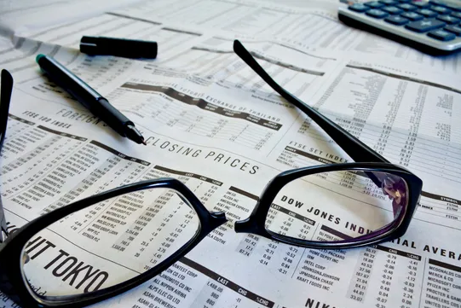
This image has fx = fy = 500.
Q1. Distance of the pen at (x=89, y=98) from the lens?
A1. 23 cm.

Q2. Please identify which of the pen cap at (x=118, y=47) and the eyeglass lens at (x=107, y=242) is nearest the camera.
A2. The eyeglass lens.

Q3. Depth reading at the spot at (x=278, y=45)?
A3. 32 cm.

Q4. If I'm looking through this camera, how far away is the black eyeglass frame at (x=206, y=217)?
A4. 17 cm.

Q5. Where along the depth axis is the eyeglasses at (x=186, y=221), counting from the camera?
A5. 18 cm.

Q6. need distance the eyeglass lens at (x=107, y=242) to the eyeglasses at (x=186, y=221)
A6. 3 cm.

